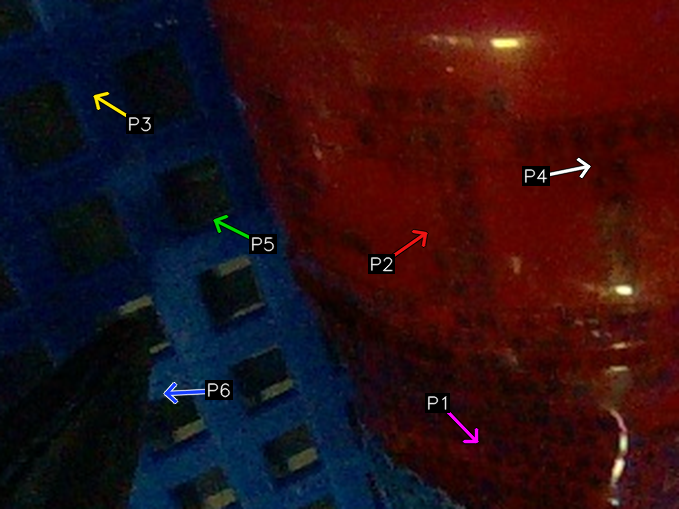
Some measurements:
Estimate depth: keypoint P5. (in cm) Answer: about 10.9 centimetres
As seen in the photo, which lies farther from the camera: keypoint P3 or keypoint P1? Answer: keypoint P3
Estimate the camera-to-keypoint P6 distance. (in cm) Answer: about 11.7 centimetres
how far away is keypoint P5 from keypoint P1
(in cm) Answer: about 4.6 centimetres
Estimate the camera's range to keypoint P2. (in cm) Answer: about 6.6 centimetres
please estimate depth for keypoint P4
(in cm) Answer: about 5.9 centimetres
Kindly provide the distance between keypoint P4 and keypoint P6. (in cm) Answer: about 7.4 centimetres
